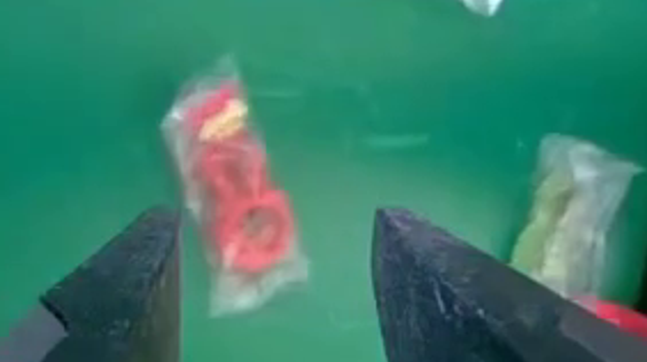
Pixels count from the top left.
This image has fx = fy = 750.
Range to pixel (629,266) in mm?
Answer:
300
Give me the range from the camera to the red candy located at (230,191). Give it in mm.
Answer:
226
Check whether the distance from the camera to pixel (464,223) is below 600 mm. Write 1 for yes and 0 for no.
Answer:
1
